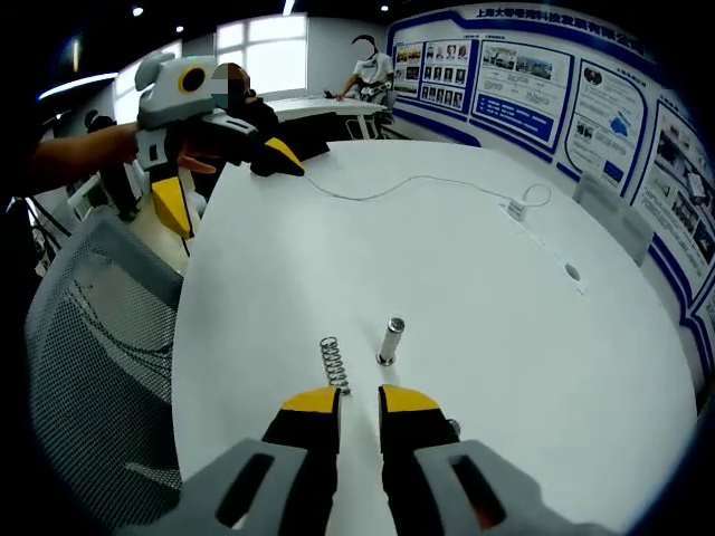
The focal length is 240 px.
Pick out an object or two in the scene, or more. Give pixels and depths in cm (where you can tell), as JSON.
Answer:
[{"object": "mesh chair", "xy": [101, 335]}, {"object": "spring", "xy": [332, 365], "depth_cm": 18.8}]

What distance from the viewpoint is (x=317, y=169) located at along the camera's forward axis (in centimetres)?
49.3

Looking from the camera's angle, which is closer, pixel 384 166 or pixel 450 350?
pixel 450 350

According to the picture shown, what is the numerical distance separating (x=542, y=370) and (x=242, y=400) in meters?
0.297

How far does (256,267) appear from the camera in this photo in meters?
0.270

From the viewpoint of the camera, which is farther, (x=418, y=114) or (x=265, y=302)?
(x=418, y=114)

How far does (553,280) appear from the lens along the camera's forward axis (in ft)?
0.927

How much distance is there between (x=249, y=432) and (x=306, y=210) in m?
0.320

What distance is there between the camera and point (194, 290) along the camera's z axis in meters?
0.238

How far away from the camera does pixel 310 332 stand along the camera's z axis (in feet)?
0.706

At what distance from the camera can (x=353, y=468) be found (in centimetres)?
13.2

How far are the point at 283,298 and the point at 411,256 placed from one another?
0.166 metres

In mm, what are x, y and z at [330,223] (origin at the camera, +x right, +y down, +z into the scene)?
(-46, -78, 338)

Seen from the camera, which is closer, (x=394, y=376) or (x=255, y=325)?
(x=394, y=376)

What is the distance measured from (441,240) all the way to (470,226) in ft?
0.269

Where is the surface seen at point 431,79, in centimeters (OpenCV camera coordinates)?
(99.5, -280.3, 236.0)

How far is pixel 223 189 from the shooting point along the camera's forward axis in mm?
429

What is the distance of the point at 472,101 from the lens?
196.0cm
